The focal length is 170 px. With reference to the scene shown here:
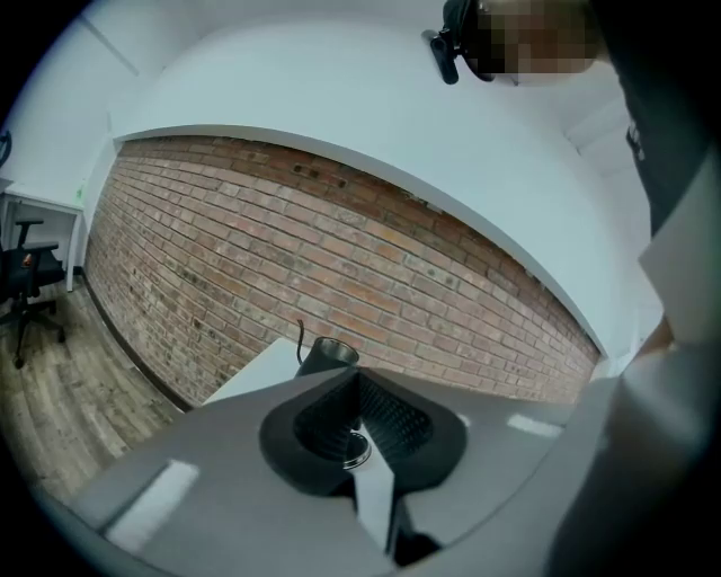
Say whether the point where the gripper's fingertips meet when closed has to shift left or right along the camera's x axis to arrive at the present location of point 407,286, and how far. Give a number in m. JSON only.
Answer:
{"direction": "right", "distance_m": 0.170}

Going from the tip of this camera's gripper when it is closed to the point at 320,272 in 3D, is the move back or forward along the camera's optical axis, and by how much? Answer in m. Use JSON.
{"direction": "forward", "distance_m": 0.479}

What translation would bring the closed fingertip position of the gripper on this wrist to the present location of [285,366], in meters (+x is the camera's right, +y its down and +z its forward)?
(-0.214, 0.173, 0.327)

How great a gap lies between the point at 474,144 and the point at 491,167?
0.108 metres

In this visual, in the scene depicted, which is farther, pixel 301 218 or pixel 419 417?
pixel 301 218

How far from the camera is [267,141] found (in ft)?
1.655

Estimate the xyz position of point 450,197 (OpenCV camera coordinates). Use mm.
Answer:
(294, -288, 472)

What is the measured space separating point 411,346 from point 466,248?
1.481ft

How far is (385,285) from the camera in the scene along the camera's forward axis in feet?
1.980

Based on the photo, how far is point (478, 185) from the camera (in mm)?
466

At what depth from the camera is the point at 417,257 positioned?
23.87 inches

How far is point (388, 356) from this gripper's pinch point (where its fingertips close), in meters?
0.556

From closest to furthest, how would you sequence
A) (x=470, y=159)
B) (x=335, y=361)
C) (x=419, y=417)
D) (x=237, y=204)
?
(x=419, y=417) → (x=335, y=361) → (x=470, y=159) → (x=237, y=204)

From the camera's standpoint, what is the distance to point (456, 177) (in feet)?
1.512

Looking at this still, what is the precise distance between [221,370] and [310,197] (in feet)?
2.658

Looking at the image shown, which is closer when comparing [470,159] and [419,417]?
[419,417]

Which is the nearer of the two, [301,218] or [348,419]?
[348,419]

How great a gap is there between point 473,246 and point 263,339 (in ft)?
3.006

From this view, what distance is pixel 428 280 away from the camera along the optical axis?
0.612 metres

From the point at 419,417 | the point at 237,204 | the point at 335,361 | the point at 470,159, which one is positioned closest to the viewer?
the point at 419,417

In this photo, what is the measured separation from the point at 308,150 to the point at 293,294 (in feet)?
1.760

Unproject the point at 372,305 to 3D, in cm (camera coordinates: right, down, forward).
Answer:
(5.0, 6.7, 60.4)

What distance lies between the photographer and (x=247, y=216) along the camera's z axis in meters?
0.566

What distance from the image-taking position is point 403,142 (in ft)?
1.467

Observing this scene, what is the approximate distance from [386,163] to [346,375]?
570mm

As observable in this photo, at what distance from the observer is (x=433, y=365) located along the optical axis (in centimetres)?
62.7

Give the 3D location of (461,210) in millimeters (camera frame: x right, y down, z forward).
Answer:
(352, -264, 502)
